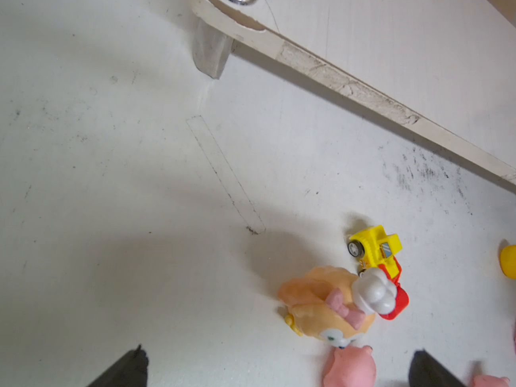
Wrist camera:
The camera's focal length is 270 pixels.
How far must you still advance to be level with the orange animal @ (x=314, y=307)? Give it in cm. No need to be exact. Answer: 5 cm.
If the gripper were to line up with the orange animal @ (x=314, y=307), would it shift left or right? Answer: Right.
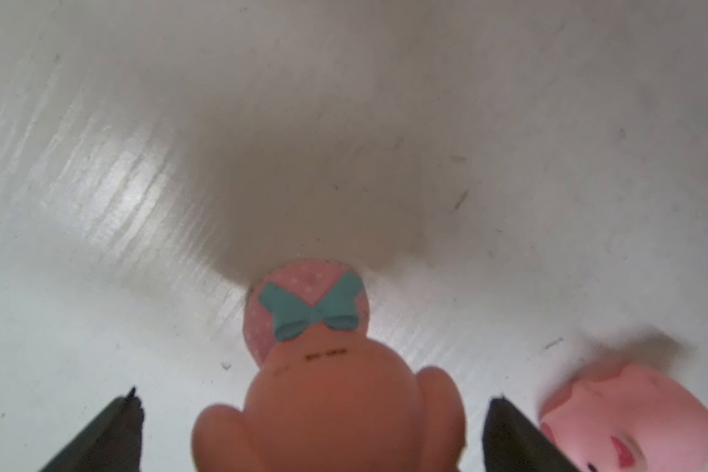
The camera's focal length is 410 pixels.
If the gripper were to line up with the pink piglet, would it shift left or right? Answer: Right.
